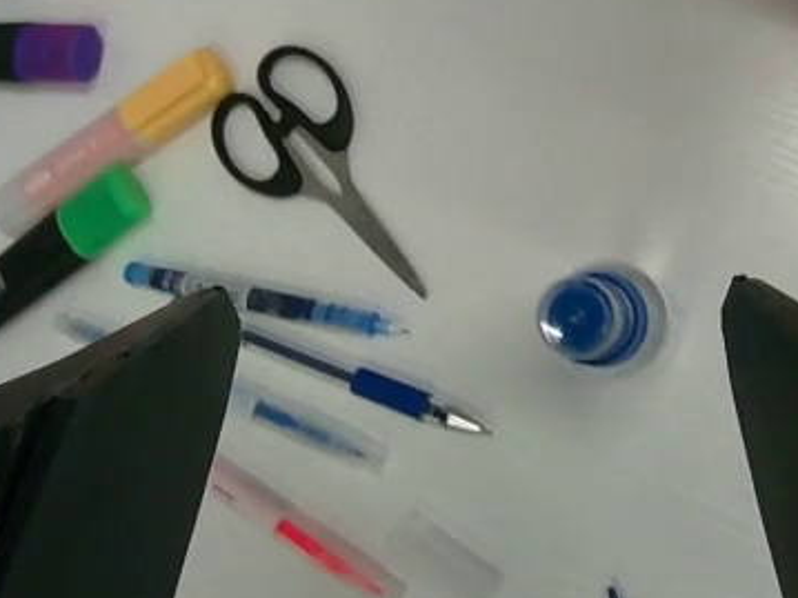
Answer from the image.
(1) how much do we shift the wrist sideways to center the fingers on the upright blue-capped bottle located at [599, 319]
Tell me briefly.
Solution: I'd say 24 millimetres to the right.
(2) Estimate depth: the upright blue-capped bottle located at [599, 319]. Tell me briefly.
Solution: Its depth is about 184 millimetres.
